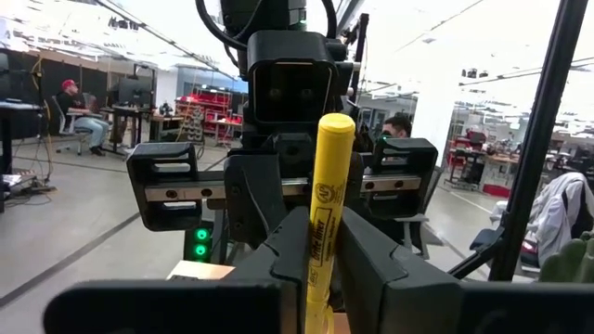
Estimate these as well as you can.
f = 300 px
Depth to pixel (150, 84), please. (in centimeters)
544.3cm

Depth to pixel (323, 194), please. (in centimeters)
8.6cm

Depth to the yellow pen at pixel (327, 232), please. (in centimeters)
9.3cm

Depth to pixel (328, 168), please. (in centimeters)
8.3cm

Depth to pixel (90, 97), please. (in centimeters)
508.6cm

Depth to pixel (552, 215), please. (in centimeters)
205.6cm

